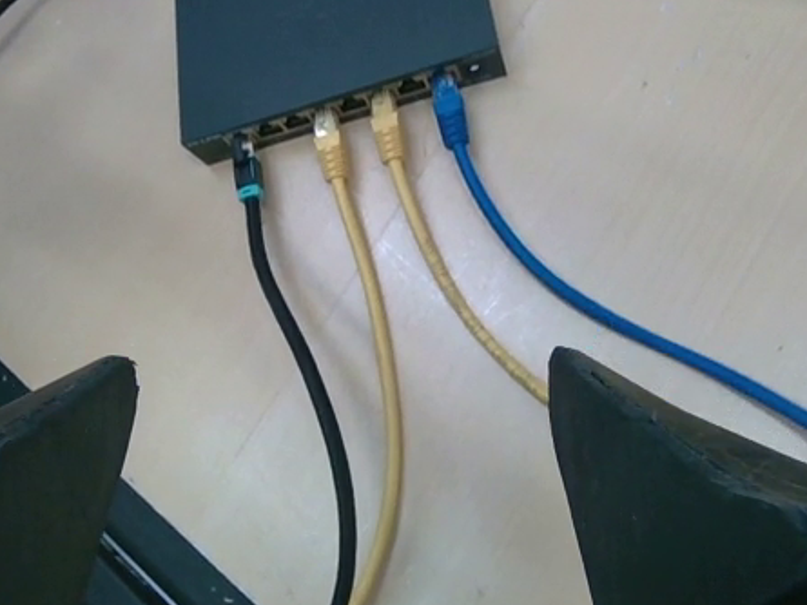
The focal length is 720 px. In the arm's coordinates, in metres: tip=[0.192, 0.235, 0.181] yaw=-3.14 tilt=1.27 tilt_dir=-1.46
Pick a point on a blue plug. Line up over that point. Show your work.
Blue plug: pixel (452, 115)
Where the gripper would land: (485, 460)
Error right in the picture ≈ 0.001 m
Error up in the picture ≈ 0.144 m
Picture right, in the arm's axes = (cos(yaw), sin(yaw)) = (cos(-3.14), sin(-3.14)) = (-1.000, -0.002)
Picture up, in the arm's axes = (-sin(yaw), cos(yaw)) = (0.002, -1.000)
Move = error right · picture right + error up · picture up = 0.001 · (-1.000, -0.002) + 0.144 · (0.002, -1.000) = (-0.001, -0.144) m
Goal = tip + move = (0.192, 0.235) + (-0.001, -0.144) = (0.191, 0.091) m
Length of the move = √((-0.001)² + (-0.144)²) = 0.144 m
Already lined up (within 0.02 m)? 0.144 ≥ 0.02, so no
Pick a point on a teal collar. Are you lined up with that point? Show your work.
Teal collar: pixel (251, 189)
Where the gripper would land: (485, 460)
Error right in the picture ≈ -0.096 m
Error up in the picture ≈ 0.126 m
Picture right, in the arm's axes = (cos(yaw), sin(yaw)) = (cos(-3.14), sin(-3.14)) = (-1.000, -0.002)
Picture up, in the arm's axes = (-sin(yaw), cos(yaw)) = (0.002, -1.000)
Move = error right · picture right + error up · picture up = -0.096 · (-1.000, -0.002) + 0.126 · (0.002, -1.000) = (0.096, -0.126) m
Goal = tip + move = (0.192, 0.235) + (0.096, -0.126) = (0.288, 0.109) m
Length of the move = √(0.096² + (-0.126)²) = 0.158 m
Lined up (within 0.02 m)? 0.158 ≥ 0.02, so no
